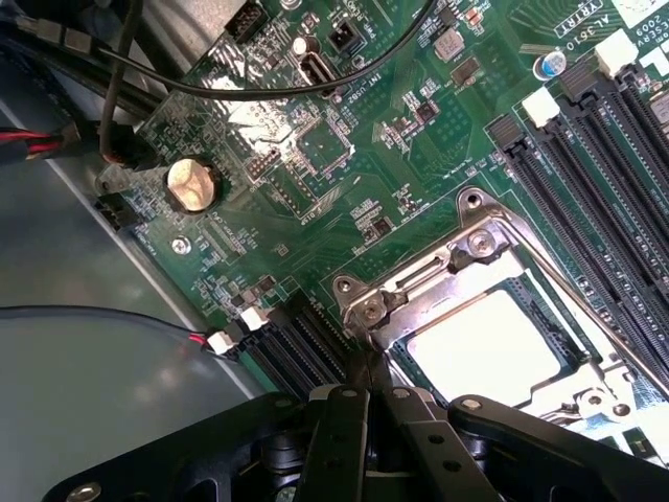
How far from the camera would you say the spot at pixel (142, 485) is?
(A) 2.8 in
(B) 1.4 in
A
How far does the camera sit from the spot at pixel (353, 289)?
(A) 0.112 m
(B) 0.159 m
B
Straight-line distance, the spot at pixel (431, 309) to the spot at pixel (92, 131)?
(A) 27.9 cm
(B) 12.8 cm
B
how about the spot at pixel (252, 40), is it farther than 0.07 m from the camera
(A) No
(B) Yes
B
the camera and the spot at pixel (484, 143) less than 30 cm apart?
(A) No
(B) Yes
B
